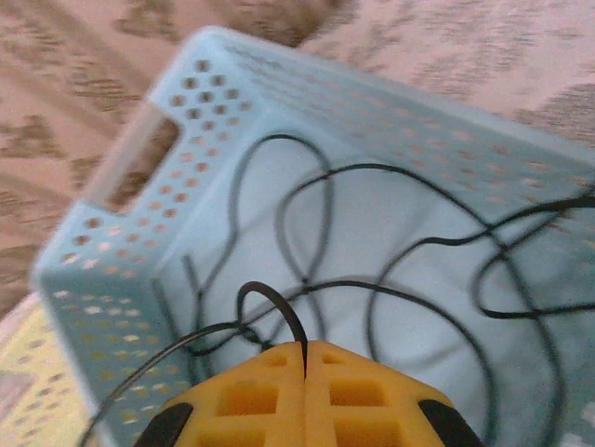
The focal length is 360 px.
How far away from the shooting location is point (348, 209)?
0.777 feet

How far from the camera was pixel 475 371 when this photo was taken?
177mm

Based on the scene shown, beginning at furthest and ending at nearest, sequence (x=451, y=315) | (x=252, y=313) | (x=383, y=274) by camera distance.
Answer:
(x=252, y=313) → (x=383, y=274) → (x=451, y=315)

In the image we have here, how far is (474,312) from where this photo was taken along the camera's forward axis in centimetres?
18.4

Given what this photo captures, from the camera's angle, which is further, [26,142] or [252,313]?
[26,142]

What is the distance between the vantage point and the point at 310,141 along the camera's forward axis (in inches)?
10.51

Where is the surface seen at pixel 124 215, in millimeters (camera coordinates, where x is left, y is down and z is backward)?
(130, -6, -267)

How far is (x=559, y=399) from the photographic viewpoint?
15.6 centimetres

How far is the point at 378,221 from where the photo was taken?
224 mm

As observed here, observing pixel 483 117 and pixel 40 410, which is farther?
pixel 40 410

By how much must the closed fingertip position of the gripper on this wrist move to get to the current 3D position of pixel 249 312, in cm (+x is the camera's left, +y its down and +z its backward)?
(3.6, 2.5, -15.6)

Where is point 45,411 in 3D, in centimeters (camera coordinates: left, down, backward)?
(20.7, 15.2, -29.1)

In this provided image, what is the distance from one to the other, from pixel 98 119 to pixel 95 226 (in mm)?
103

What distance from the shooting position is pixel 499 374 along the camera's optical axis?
17.1 centimetres

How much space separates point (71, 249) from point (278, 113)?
0.18m

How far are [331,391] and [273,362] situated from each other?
0.02 meters

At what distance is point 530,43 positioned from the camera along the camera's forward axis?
0.22 meters

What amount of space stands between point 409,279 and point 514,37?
0.544ft

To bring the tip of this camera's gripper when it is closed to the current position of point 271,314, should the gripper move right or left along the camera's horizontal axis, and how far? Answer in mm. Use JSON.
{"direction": "left", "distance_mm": 20}

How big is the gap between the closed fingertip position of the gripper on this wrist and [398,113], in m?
0.12

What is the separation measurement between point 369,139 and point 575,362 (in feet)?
0.49

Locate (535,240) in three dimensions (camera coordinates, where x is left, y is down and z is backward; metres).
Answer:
(-0.115, 0.009, -0.176)

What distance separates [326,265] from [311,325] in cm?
3.8

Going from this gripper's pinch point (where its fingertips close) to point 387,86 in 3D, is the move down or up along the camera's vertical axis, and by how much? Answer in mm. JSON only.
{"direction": "up", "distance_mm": 94}

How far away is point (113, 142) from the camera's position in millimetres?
322

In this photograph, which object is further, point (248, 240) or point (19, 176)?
point (19, 176)

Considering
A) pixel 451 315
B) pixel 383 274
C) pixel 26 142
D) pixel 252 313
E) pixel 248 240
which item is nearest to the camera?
pixel 451 315
